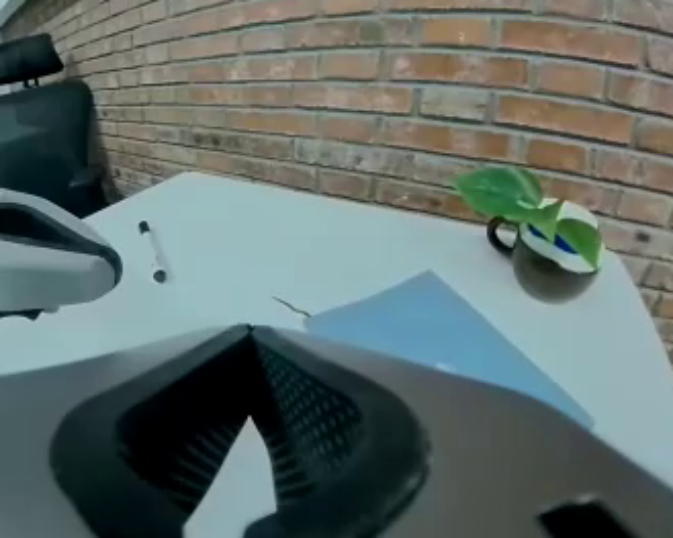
Now determine: the notebook seen at (436, 334) or the pen seen at (152, 250), which is farther from the camera? Answer: the pen
So how far away from us is pixel (207, 228) in this picture, in mm? Answer: about 432 mm
For this image, is the camera closer to pixel (248, 246) or not, when compared with pixel (9, 287)? (Y/N) Answer: N
